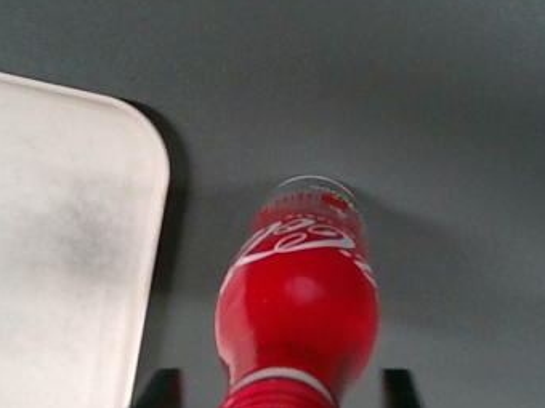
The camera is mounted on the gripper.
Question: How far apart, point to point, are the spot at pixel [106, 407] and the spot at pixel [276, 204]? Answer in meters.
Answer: The distance is about 0.16 meters.

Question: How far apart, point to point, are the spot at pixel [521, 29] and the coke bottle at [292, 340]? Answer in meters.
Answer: The distance is about 0.19 meters.

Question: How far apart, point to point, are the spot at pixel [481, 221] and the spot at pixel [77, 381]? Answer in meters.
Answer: The distance is about 0.22 meters.

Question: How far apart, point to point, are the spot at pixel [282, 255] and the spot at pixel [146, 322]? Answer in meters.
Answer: The distance is about 0.15 meters.

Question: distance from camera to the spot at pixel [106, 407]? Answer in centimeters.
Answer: Roughly 33 centimeters from the viewpoint.

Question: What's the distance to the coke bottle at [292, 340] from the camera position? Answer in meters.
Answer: Close to 0.16 meters.

